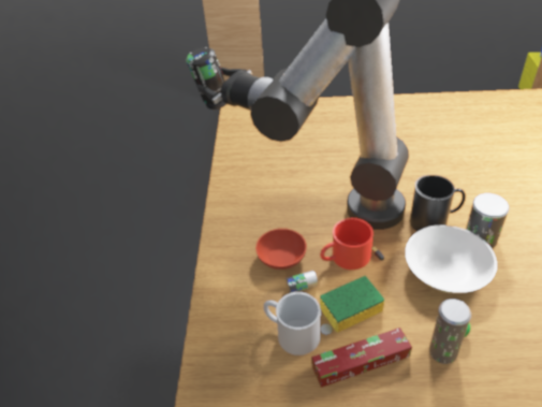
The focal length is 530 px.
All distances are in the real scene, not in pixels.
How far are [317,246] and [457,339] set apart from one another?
391mm

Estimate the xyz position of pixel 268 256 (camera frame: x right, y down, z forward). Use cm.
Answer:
(-0.4, 11.9, 120.4)

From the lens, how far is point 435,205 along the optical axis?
3.818 ft

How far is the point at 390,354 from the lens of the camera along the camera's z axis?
0.973m

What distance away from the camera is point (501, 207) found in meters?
1.125

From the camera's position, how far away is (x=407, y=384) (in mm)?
965

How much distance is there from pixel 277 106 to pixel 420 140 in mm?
617

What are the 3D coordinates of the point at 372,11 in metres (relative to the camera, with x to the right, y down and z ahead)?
(0.176, -0.331, 0.916)

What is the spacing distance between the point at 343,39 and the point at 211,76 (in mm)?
356

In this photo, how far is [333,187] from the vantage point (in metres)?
1.368

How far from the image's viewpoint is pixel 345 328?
3.451 ft

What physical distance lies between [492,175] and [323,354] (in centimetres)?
70.4

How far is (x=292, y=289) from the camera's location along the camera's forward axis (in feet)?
3.641

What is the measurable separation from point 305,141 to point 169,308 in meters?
0.989

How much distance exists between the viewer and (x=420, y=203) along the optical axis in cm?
118.2

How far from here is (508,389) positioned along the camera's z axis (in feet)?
3.109

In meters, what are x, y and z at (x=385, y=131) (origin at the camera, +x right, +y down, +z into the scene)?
(0.238, -0.149, 1.102)
